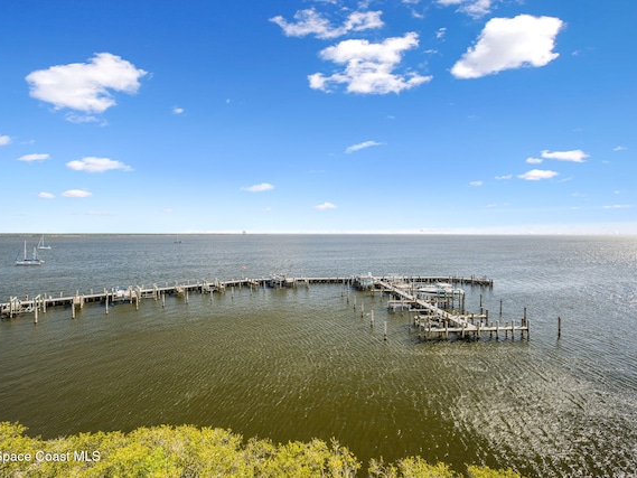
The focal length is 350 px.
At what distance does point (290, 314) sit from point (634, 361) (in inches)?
1422

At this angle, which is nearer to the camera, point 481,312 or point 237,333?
point 237,333

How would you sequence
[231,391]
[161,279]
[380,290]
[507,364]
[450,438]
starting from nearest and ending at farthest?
[450,438] → [231,391] → [507,364] → [380,290] → [161,279]

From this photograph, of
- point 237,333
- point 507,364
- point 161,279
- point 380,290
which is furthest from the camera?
point 161,279

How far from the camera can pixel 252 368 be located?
29.3 m

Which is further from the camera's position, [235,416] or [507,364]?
[507,364]

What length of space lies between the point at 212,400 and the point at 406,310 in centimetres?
3415

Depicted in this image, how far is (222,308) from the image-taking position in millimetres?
51719

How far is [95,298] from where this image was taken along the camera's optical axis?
54.8 meters

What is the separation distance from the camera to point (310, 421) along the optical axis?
2194 centimetres

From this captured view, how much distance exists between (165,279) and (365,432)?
68.7 meters

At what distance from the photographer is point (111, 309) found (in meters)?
49.6

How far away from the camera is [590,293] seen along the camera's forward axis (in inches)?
2509

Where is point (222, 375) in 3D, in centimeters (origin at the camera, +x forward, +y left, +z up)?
(2797, 782, -1111)

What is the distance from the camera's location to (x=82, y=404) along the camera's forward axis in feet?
75.5

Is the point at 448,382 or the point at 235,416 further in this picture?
the point at 448,382

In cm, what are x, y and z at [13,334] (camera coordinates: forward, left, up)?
(3741, 3368, -1060)

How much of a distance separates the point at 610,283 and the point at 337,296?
2356 inches

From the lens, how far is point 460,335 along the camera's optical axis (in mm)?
38793

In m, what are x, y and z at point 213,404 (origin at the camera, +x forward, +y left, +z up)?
(23.44, 7.17, -11.30)

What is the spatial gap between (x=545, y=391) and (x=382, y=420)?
13.5 meters

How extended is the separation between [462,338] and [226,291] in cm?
4225

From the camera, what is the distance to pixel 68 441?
46.5 ft
